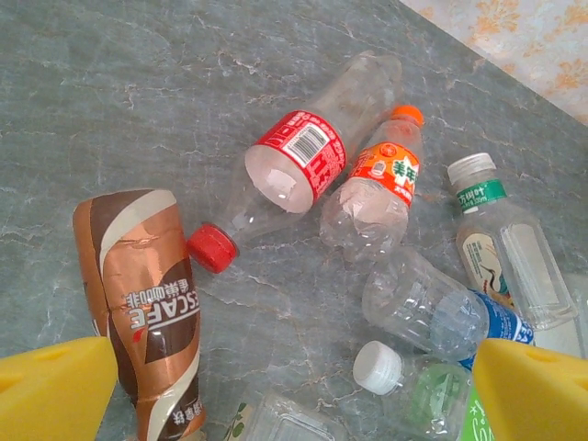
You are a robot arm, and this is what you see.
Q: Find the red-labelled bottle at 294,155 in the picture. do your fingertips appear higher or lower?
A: In the picture, the fingertips appear lower than the red-labelled bottle at 294,155.
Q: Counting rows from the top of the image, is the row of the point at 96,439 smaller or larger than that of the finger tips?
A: The row number is larger for the point at 96,439.
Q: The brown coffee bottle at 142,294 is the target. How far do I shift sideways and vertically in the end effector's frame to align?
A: Shift 7.8 cm to the left and 4.3 cm down.
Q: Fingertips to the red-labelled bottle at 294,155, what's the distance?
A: I'd put it at 16.7 cm.
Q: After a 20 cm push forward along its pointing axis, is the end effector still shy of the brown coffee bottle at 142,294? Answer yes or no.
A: no
